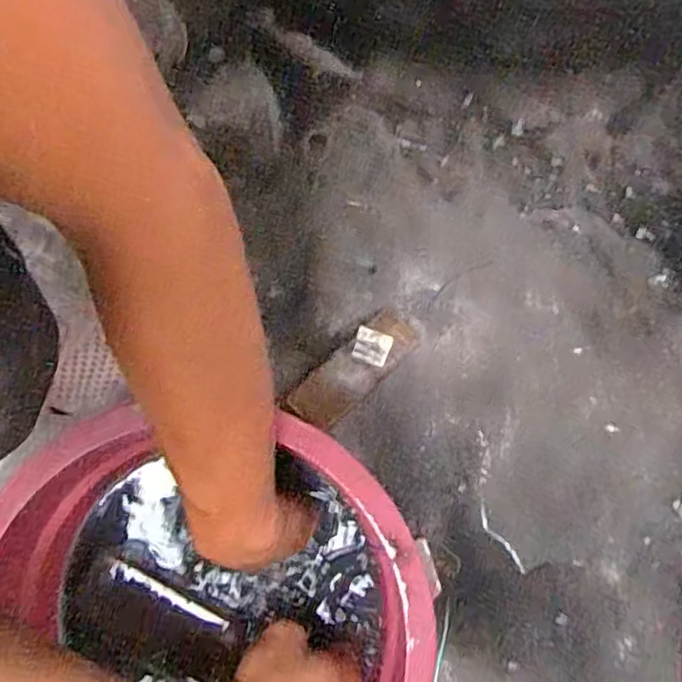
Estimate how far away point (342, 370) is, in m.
0.550
